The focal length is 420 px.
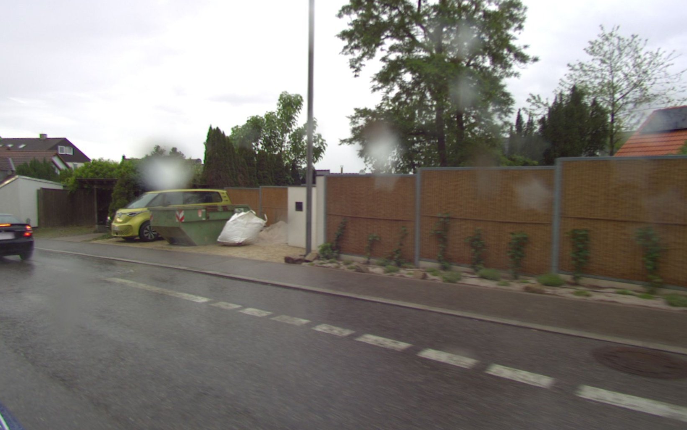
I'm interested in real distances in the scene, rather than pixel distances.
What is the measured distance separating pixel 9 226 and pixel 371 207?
9260 mm

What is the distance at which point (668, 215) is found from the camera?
596 cm

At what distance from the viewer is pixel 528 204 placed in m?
7.10

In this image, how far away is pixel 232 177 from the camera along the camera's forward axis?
76.7ft

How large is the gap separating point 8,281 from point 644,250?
11.0 metres

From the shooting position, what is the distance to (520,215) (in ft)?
23.7

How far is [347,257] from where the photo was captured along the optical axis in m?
9.53

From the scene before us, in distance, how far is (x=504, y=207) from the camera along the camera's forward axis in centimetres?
734

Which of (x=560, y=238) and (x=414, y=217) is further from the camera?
(x=414, y=217)

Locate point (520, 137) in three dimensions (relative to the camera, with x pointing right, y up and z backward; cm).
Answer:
(1033, 442, -2482)

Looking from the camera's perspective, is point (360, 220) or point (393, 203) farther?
point (360, 220)

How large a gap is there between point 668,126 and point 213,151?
22.8 metres

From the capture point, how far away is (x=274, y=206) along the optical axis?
18.1 meters

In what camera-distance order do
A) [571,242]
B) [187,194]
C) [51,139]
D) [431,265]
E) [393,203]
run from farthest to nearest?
[51,139] → [187,194] → [393,203] → [431,265] → [571,242]

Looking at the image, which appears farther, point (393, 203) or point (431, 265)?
point (393, 203)

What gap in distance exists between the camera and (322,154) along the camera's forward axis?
3261 centimetres

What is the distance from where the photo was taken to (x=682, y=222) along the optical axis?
5.86 meters

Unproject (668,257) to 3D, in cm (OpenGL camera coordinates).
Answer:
(449, -57, -598)

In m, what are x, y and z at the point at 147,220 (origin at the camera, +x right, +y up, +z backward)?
(-7.13, -0.21, -14.94)

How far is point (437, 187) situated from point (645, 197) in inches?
126

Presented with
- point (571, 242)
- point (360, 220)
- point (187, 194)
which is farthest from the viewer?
point (187, 194)

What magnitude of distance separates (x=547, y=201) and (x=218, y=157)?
61.3 ft

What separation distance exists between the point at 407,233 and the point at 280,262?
9.20ft
